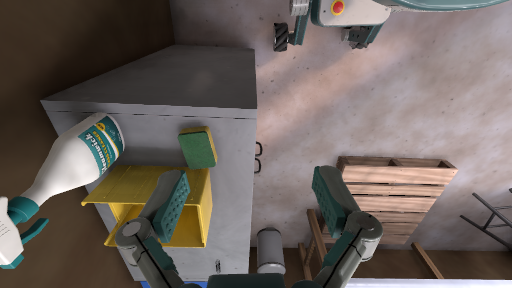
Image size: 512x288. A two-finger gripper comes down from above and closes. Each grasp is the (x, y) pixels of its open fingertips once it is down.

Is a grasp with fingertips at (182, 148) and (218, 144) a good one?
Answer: Yes

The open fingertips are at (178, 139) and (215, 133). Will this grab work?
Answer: Yes

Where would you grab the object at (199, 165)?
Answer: [[177, 130], [215, 133]]

